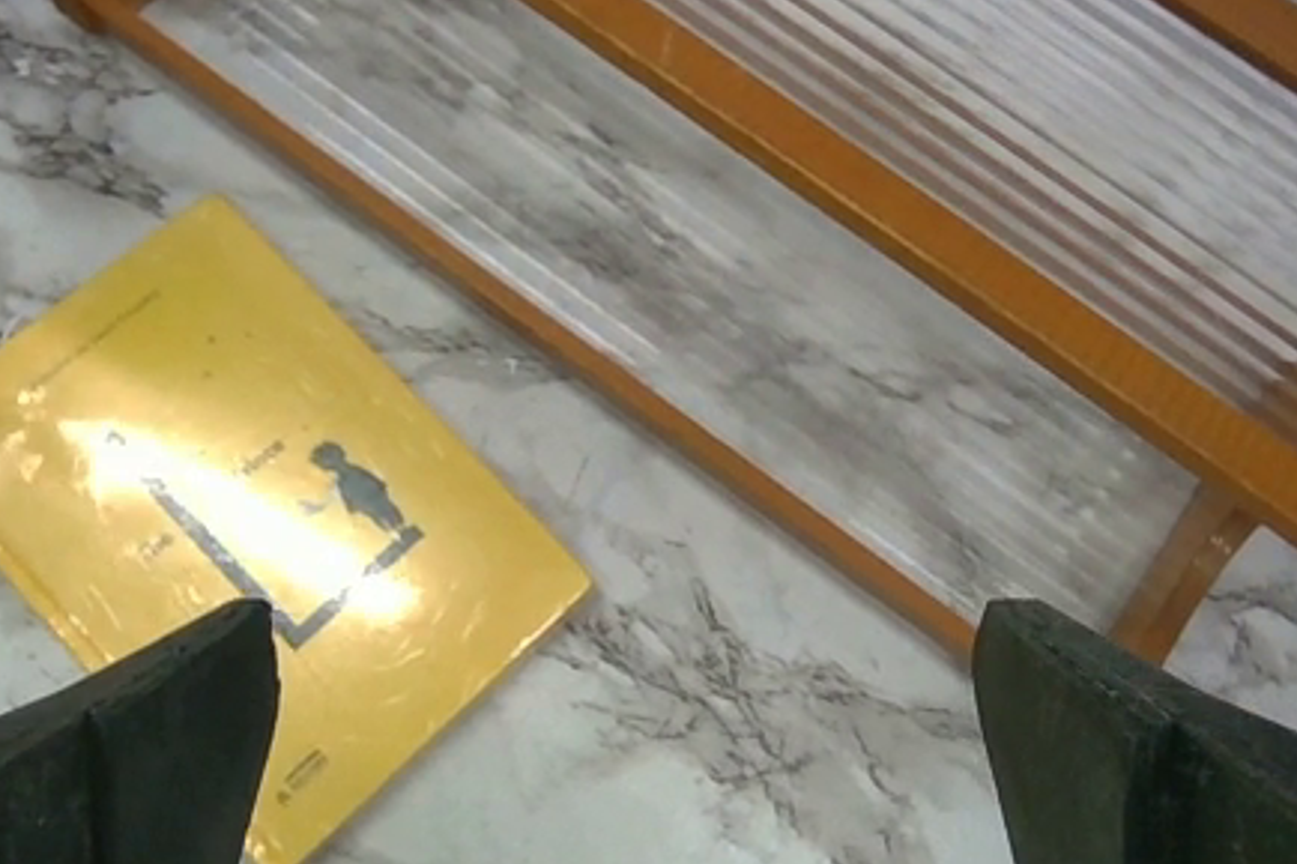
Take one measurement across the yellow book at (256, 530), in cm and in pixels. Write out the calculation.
Physical span ≈ 21.4 cm
Opposite edges: (60, 305), (435, 735)
Apparent span = √((435 - 60)² + (735 - 305)²) = 571 px
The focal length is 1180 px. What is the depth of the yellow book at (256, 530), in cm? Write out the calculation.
Distance from the camera = focal length × physical span / apparent span = 1180 × 21.4 / 571 = 44.2 cm
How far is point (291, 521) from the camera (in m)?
0.421
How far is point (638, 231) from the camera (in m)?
0.483
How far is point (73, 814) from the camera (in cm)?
9.6
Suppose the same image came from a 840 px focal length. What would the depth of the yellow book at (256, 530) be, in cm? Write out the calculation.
Distance from the camera = focal length × physical span / apparent span = 840 × 21.4 / 571 = 31.5 cm
